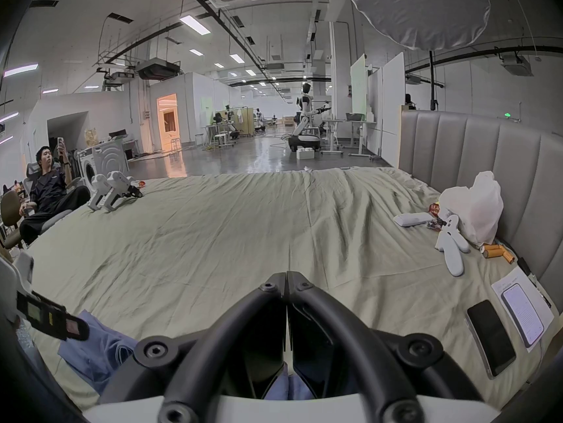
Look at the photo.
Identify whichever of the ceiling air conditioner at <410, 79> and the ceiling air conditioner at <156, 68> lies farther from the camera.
the ceiling air conditioner at <410, 79>

